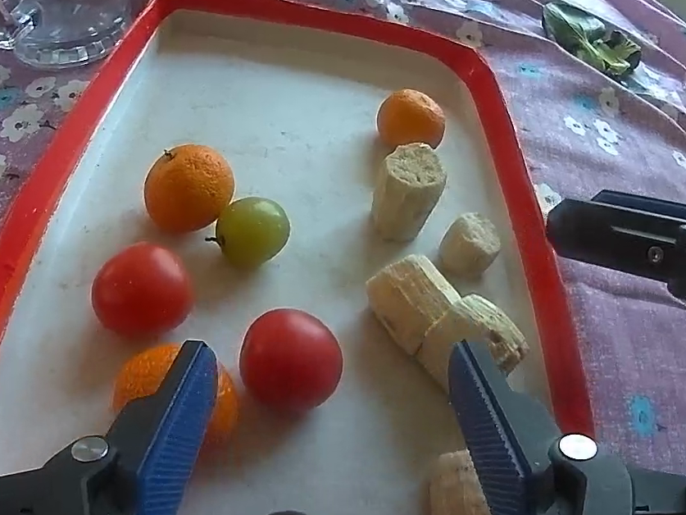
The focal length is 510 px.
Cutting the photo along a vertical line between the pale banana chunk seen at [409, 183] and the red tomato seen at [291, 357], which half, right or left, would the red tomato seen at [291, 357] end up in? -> Left.
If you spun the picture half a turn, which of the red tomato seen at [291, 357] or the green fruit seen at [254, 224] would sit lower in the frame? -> The green fruit.
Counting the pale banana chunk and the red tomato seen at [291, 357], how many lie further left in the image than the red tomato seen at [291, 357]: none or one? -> None.
